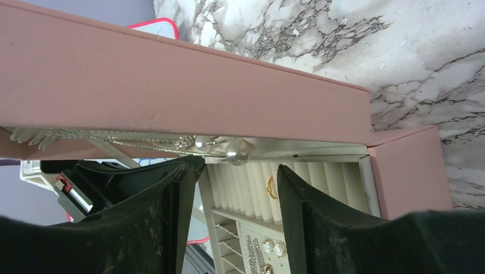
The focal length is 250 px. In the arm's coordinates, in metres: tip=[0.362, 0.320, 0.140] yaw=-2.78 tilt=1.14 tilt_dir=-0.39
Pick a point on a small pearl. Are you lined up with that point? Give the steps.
Small pearl: pixel (234, 148)
Where the gripper would land if lowered straight down: (285, 159)
Offset right in the image ~ -0.016 m
Offset up in the image ~ 0.008 m
Image right, in the arm's axes = (cos(yaw), sin(yaw)) = (cos(-2.78), sin(-2.78)) = (-0.935, -0.354)
Image up, in the arm's axes = (-sin(yaw), cos(yaw)) = (0.354, -0.935)
Move = offset right * image right + offset up * image up = -0.016 * (-0.935, -0.354) + 0.008 * (0.354, -0.935) = (0.018, -0.002) m
Goal = tip + move = (0.362, 0.320) + (0.018, -0.002) = (0.380, 0.318) m
Length of the move = sqrt(0.018**2 + (-0.002)**2) = 0.018 m
Lined up (within 0.02 m)? 0.018 < 0.02, so yes
